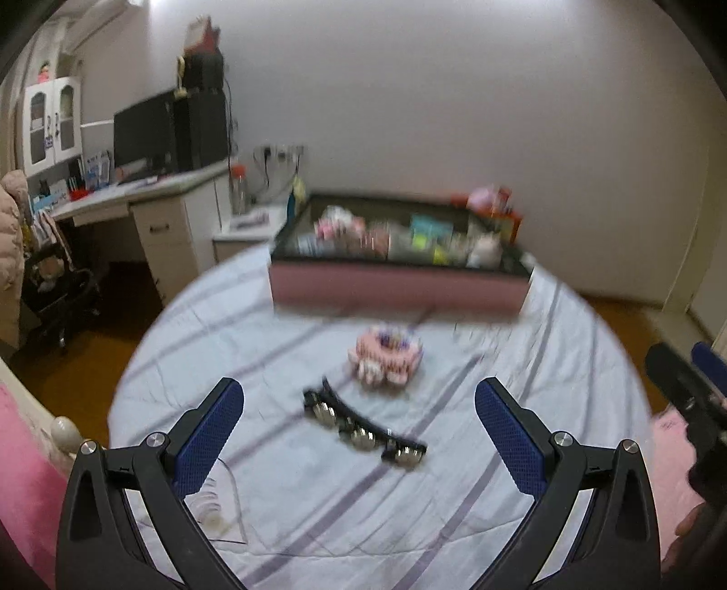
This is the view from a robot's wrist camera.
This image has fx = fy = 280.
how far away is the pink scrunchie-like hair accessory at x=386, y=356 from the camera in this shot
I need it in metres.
0.206 m.
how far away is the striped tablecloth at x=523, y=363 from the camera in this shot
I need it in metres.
0.225 m.
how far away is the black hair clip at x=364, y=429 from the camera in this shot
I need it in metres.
0.167 m.
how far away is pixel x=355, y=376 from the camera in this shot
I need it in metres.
0.215 m.
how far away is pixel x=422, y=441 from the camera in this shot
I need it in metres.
0.169 m.
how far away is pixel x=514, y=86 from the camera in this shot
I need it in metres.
0.935 m.
